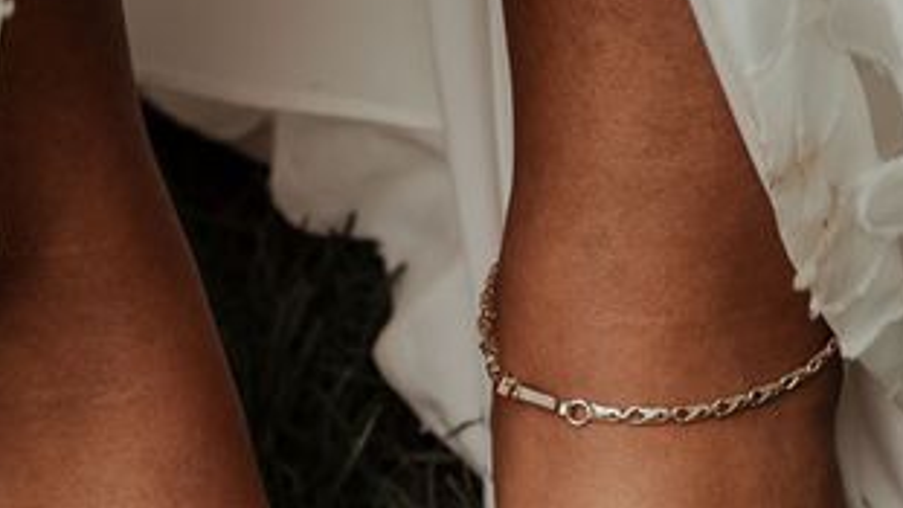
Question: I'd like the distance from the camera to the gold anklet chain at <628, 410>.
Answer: 89.0cm

